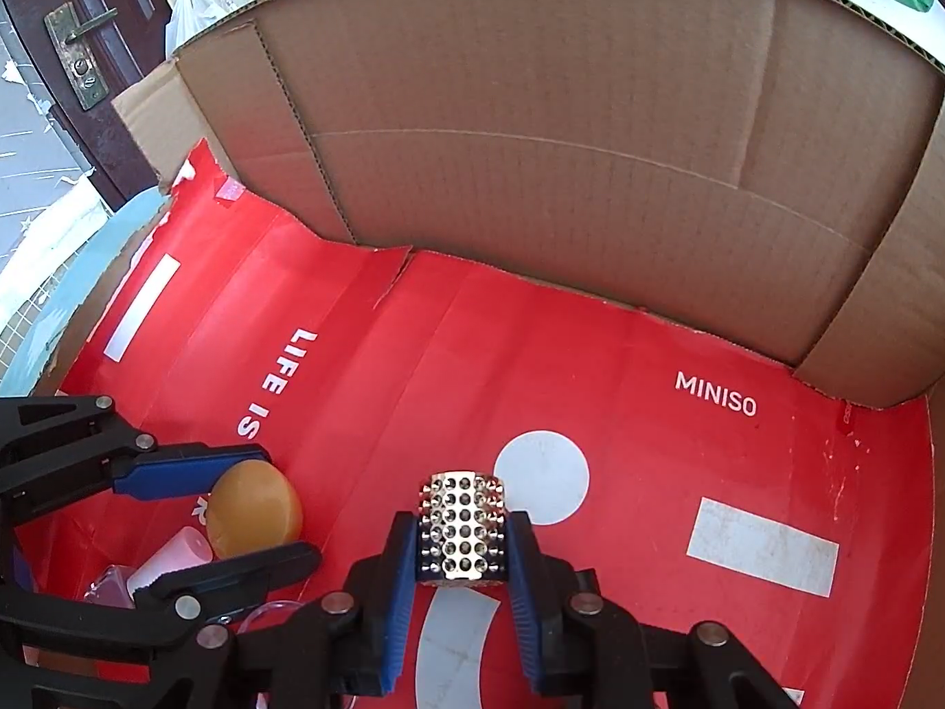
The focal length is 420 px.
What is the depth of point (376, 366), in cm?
15.9
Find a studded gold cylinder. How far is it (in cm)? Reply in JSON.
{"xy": [459, 503], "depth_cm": 11.3}
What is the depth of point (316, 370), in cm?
16.7
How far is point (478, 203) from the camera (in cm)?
14.5
